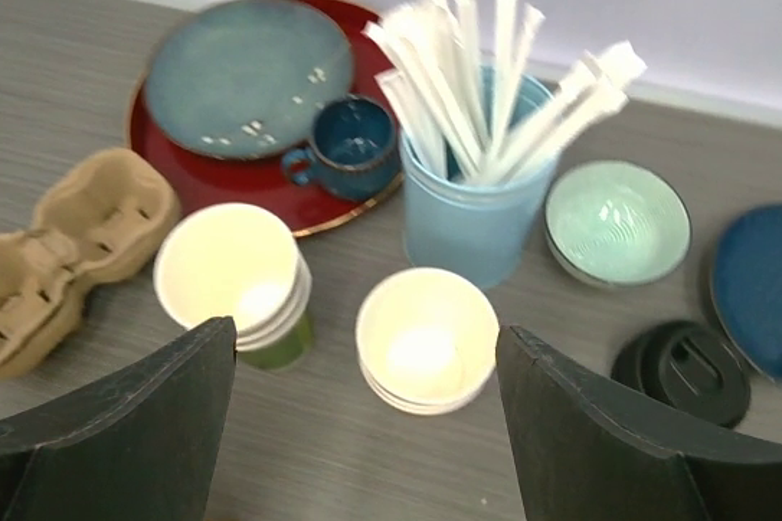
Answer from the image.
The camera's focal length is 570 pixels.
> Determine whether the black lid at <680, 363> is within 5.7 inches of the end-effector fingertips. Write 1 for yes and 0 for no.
0
